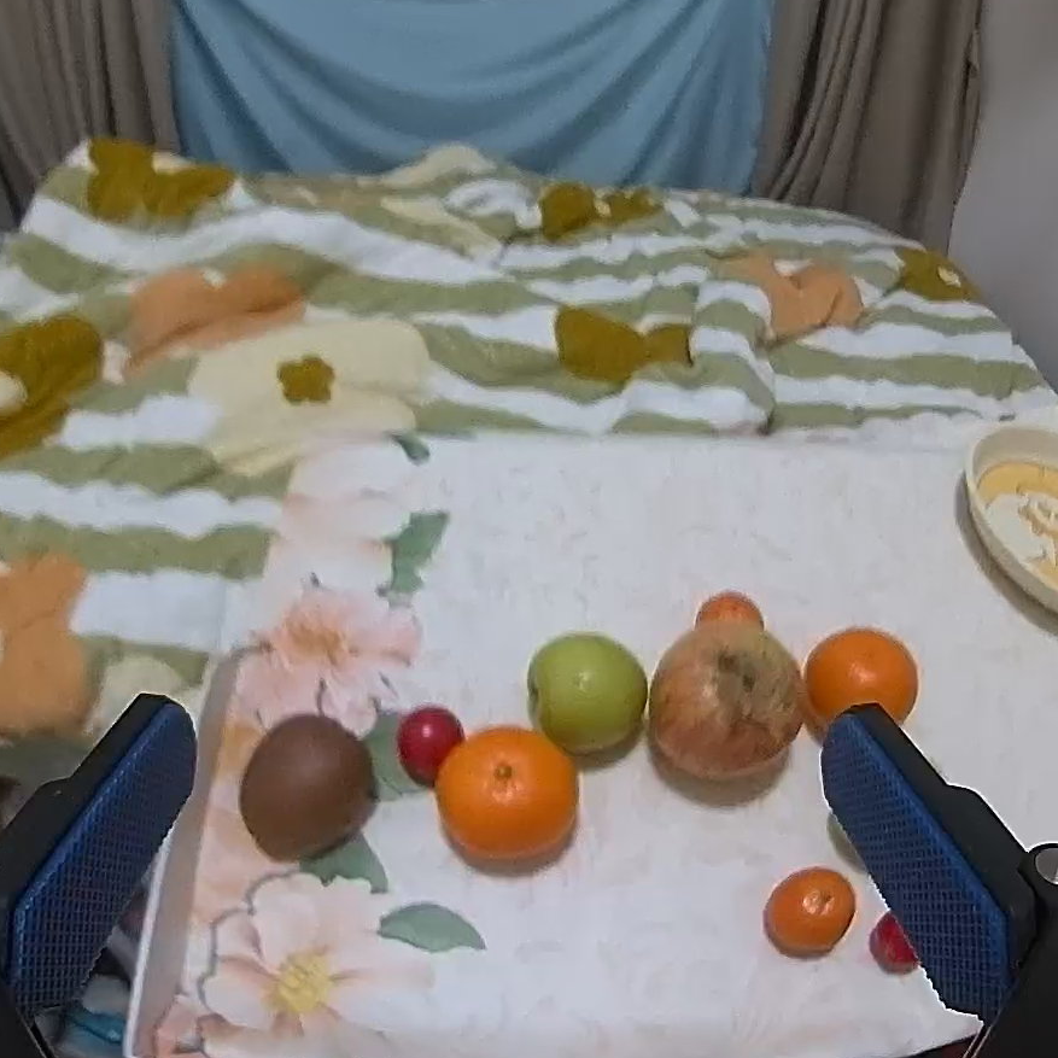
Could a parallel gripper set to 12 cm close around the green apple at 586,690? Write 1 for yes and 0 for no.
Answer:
1
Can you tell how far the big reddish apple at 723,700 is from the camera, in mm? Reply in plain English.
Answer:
The depth of the big reddish apple at 723,700 is 289 mm.
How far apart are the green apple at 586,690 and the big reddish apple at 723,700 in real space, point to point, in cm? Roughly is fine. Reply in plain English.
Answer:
In the real scene, the green apple at 586,690 and the big reddish apple at 723,700 are separated by 6 cm, point to point.
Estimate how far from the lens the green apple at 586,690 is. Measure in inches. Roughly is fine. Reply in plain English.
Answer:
The green apple at 586,690 sits 12 in from the camera.
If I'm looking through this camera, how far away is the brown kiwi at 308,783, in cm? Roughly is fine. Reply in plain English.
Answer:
The z-distance from the camera to the brown kiwi at 308,783 is 28 cm.
